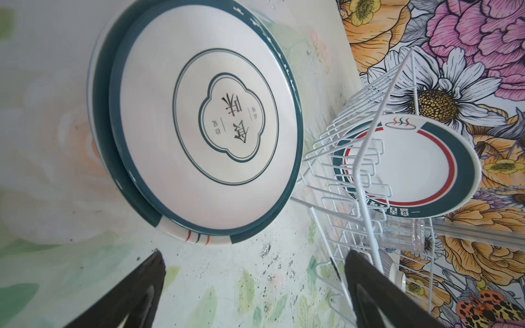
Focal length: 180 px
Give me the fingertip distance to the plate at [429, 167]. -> About 30.9 centimetres.
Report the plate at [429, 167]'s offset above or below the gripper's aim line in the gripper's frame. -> The up/down offset of the plate at [429, 167] from the tool axis, in gripper coordinates, is 4.4 centimetres down.
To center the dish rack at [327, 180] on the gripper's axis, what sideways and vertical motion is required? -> Move the gripper 13.3 centimetres right and 9.6 centimetres down.
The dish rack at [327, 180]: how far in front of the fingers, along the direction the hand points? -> The dish rack at [327, 180]: 21.9 centimetres.
